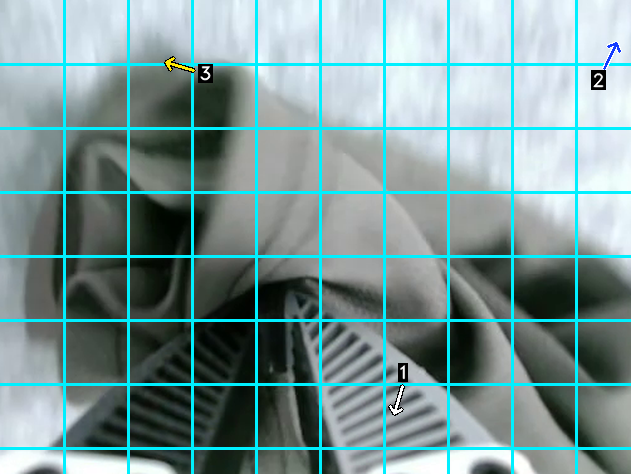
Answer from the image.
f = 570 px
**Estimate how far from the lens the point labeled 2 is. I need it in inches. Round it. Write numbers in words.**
five inches

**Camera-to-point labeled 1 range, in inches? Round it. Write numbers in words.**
four inches

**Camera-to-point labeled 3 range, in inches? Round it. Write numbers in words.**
four inches

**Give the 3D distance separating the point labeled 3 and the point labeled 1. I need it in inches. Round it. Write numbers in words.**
three inches

